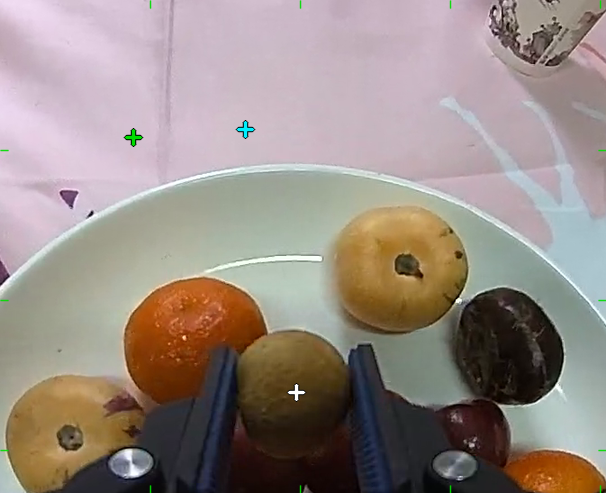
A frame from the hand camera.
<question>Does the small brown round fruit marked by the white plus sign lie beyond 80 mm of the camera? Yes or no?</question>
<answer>yes</answer>
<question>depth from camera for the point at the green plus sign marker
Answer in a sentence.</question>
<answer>Seen from the camera, the point at the green plus sign marker lies at a depth of 238 mm.</answer>
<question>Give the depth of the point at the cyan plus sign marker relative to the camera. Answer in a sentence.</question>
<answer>The distance between the lens and the point at the cyan plus sign marker is 248 mm.</answer>
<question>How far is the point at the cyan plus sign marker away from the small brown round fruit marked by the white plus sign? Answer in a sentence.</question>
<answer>The point at the cyan plus sign marker and the small brown round fruit marked by the white plus sign sit about 164 mm from each other.</answer>
